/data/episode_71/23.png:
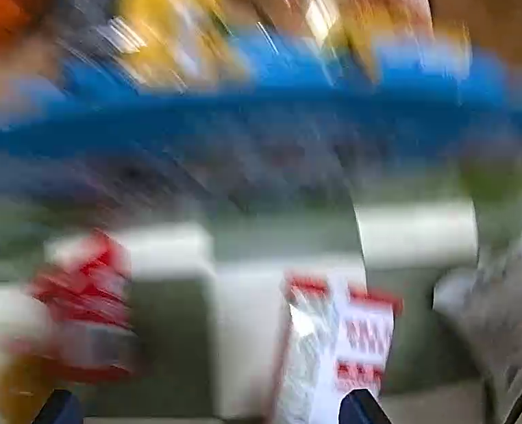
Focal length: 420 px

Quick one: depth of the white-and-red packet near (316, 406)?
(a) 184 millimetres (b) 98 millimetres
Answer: a
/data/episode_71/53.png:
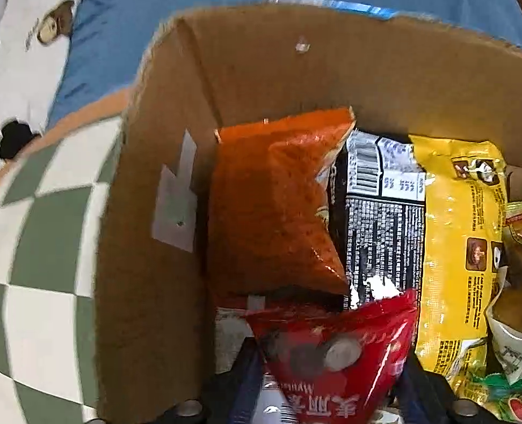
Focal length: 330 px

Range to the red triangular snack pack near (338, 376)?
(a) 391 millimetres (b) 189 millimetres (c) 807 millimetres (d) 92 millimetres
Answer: d
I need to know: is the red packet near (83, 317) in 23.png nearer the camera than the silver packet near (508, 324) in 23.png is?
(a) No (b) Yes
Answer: b
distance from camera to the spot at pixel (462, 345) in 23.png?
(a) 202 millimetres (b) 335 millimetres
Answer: a
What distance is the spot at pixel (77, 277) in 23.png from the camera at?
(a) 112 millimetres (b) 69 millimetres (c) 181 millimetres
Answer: c
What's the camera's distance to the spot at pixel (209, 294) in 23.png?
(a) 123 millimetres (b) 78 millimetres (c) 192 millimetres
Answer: c
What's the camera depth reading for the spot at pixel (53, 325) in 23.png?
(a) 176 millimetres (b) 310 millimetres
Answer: a
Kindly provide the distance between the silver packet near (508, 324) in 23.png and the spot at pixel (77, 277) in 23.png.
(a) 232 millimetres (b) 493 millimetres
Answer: a
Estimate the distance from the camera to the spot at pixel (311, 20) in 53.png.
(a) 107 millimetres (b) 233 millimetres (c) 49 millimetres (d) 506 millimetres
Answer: a
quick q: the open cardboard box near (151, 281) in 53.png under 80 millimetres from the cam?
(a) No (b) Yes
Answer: a
